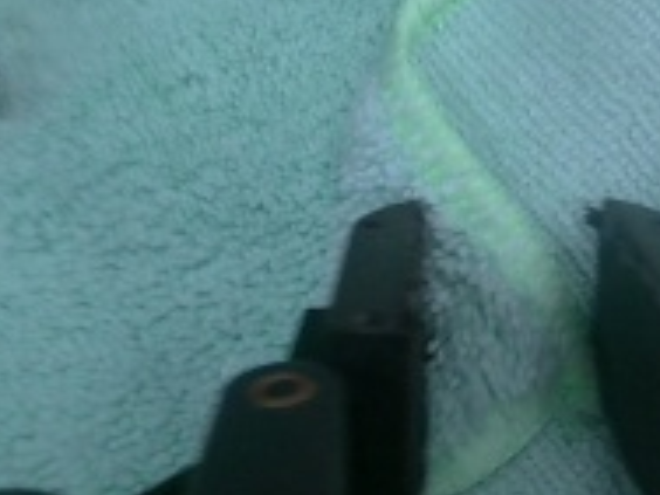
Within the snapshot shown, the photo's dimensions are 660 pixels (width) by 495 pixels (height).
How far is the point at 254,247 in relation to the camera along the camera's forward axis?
0.104 metres

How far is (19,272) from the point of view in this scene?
11.1 cm

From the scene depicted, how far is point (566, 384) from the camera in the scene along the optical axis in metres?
0.089

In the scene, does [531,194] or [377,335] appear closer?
[377,335]

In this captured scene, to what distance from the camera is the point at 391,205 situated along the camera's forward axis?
99mm

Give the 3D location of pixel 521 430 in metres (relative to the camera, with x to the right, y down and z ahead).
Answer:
(0.023, 0.021, 0.088)

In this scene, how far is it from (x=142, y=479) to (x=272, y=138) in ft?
0.159

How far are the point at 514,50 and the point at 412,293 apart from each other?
50mm

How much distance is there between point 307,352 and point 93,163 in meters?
0.054

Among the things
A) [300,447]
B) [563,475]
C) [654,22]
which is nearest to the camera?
[300,447]

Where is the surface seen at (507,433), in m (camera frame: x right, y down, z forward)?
(0.021, 0.022, 0.088)

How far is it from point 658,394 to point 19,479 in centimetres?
7.6

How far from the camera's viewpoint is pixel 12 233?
0.114 metres

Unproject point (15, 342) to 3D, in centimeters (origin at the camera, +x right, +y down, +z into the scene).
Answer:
(-4.0, 1.2, 10.6)

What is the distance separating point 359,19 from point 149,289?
52mm

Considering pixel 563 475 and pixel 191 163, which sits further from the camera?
pixel 191 163

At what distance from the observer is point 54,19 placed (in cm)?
13.5

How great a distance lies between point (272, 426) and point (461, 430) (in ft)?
0.101

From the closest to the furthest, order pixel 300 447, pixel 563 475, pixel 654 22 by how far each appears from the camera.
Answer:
pixel 300 447 → pixel 563 475 → pixel 654 22

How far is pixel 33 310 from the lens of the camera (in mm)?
107

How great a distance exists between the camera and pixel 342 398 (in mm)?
70

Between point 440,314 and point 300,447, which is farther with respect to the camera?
point 440,314

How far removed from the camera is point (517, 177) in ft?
0.329
